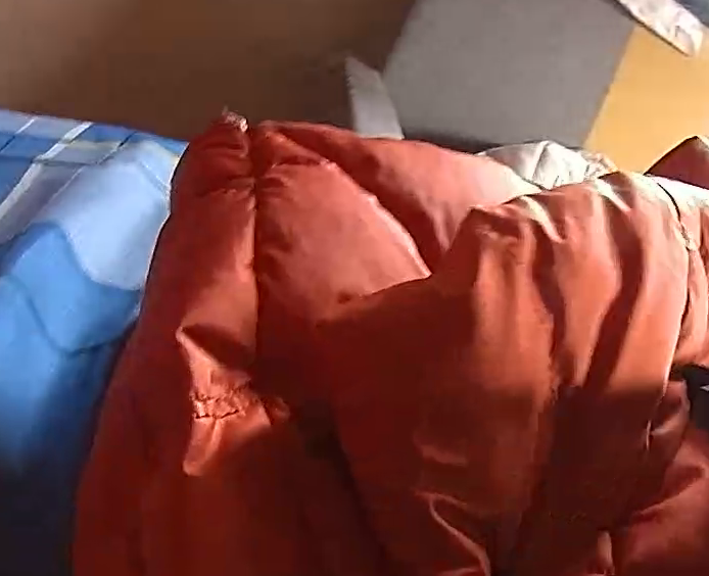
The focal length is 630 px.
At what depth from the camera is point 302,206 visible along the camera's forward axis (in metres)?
0.148

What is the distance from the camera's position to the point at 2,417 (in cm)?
18.3

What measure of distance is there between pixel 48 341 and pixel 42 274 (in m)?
0.041

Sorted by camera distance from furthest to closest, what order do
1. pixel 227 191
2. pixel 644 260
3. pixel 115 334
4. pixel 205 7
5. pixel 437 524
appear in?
pixel 205 7 > pixel 115 334 > pixel 227 191 > pixel 644 260 > pixel 437 524

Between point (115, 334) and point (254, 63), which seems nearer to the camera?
point (115, 334)

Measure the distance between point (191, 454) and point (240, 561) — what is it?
2.3 cm

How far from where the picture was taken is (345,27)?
1.246m

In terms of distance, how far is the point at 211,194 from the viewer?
155 millimetres

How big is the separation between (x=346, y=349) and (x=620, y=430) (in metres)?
0.056

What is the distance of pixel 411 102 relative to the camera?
1.012 meters

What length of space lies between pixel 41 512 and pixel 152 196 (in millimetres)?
225

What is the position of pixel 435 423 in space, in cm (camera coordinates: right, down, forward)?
(1.4, 2.3, 10.5)

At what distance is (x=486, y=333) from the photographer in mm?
109

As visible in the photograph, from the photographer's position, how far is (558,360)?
0.113 metres

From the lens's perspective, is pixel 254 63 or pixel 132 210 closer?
pixel 132 210

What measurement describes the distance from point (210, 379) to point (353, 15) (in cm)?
125.8

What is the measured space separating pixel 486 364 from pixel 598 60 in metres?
1.074

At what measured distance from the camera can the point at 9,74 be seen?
1.268m

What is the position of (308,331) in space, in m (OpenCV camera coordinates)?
(-0.010, 0.009, 0.129)

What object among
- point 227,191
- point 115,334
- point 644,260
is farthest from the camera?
point 115,334

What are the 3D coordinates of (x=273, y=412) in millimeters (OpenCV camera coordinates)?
(-16, 24, 123)

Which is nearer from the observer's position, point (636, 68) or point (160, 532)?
point (160, 532)

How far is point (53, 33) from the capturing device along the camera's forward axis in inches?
48.55
